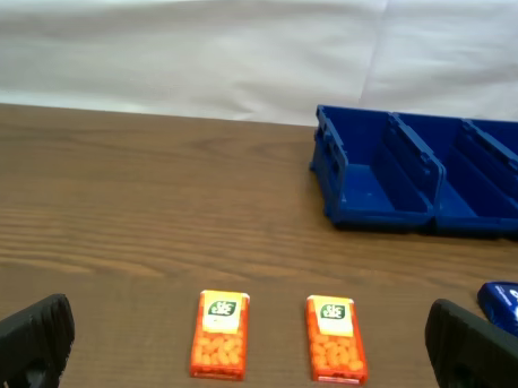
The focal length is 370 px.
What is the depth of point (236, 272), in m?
0.327
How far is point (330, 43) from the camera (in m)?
0.542
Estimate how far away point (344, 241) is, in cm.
37.4
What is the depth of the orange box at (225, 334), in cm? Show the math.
Real span ≈ 3.6 cm
Opposite edges: (195, 333), (245, 336)
Apparent span = √((245 − 195)² + (336 − 333)²) = 50 px
Depth = focal length × real span ÷ apparent span = 370 × 3.6 ÷ 50 = 26.6 cm
